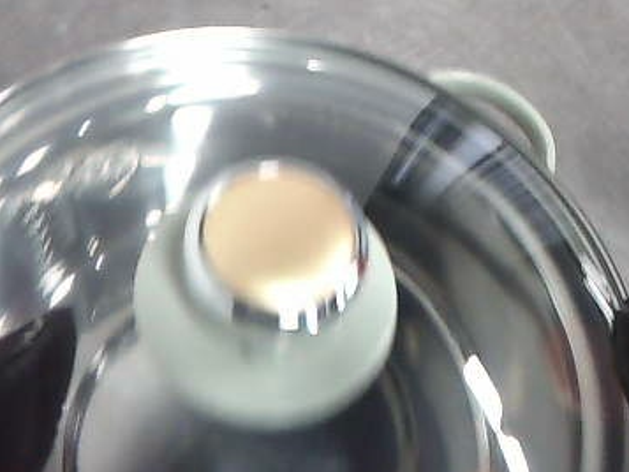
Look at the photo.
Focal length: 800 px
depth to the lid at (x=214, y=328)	20.7 cm
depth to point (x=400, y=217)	32.0 cm
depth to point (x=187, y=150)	30.8 cm
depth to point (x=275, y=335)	20.1 cm
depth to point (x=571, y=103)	50.2 cm
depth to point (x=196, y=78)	30.7 cm
